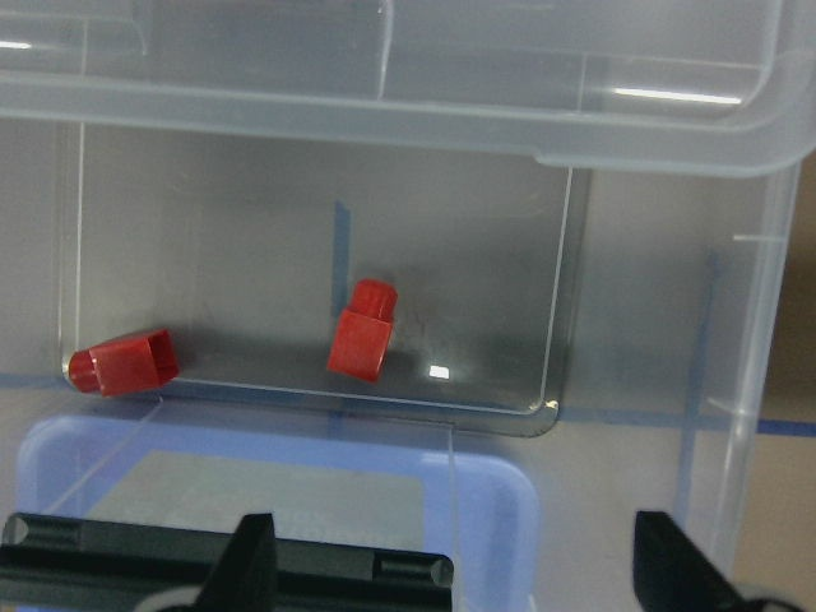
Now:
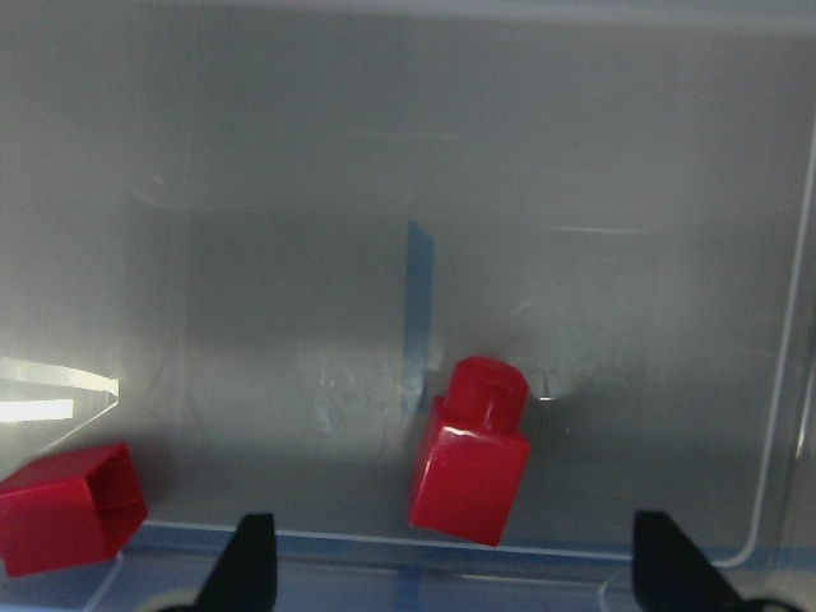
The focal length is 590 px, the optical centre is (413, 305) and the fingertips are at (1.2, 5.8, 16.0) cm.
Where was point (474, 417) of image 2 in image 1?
[365, 309]
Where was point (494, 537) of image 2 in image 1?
[374, 375]
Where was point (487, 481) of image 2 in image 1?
[370, 344]
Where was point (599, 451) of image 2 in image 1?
[448, 340]
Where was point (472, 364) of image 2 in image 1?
[366, 281]
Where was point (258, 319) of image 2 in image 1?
[245, 257]
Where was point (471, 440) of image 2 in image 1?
[361, 320]
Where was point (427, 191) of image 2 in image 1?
[346, 184]
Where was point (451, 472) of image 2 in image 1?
[351, 338]
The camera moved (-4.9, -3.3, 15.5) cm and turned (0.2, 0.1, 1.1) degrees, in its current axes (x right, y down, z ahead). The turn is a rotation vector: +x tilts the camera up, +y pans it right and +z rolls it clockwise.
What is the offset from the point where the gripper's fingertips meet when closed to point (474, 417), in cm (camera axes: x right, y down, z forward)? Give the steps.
Same point in image 1: (365, 309)
Lens distortion: small
Without the rotation = (365, 309) rotated by (-0.2, -0.1, -1.1) degrees = (364, 312)
Disparity in x = 364 - 474 = -110 px
Pixels from centre = 364 - 413 = -49 px
Depth = (focal length · move right - pixels from centre · move ahead) / disparity = (590 · (-4.9) - (-49) · 15.5) / (-110) = (-2891 - (-759.5)) / (-110) = -2131.5 / (-110) = 19.4 cm
Right of the camera = (x - centre x) · depth / focal length = (474 - 413) · 19.4 / 590 = 2.0 cm
Down from the camera = (y - centre y) · depth / focal length = (417 - 305) · 19.4 / 590 = 3.7 cm
From the fingertips = (right, down, depth) - fingertips = (2.0, 3.7, 19.4) - (1.2, 5.8, 16.0) = (0.8, -2.1, 3.4) cm
If I closed now, would that point be between the fingertips? no
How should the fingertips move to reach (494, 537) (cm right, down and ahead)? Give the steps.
Same point in image 1: (374, 375)
Lens distortion: small
Without the rotation = (374, 375) rotated by (-0.2, -0.1, -1.1) degrees = (374, 378)
Disparity in y = 378 - 537 = -159 px
Pixels from centre = 378 - 305 = 73 px
Depth = (focal length · move down - pixels from centre · move ahead) / disparity = (590 · (-3.3) - 73 · 15.5) / (-159) = (-1947 - 1131.5) / (-159) = -3078.5 / (-159) = 19.4 cm
Right of the camera = (x - centre x) · depth / focal length = (494 - 413) · 19.4 / 590 = 2.7 cm
Down from the camera = (y - centre y) · depth / focal length = (537 - 305) · 19.4 / 590 = 7.6 cm
From the fingertips = (right, down, depth) - fingertips = (2.7, 7.6, 19.4) - (1.2, 5.8, 16.0) = (1.5, 1.8, 3.4) cm
If I closed now, would that point be between the fingertips? no
